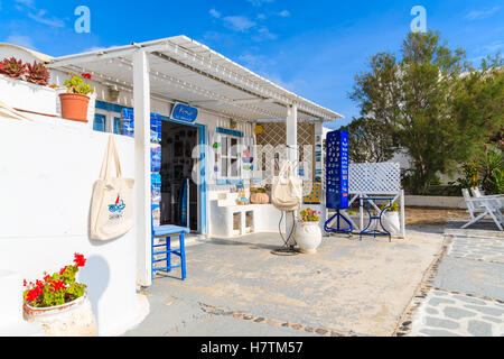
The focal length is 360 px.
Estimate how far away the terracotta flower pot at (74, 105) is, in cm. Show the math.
Opposite edges: (59, 98), (89, 98)
Actual span: about 26.3 cm
Span in pixels = 89 - 59 = 30 px
Depth = focal length * actual span / span in pixels = 360 * 26.3 / 30 = 315.6 cm
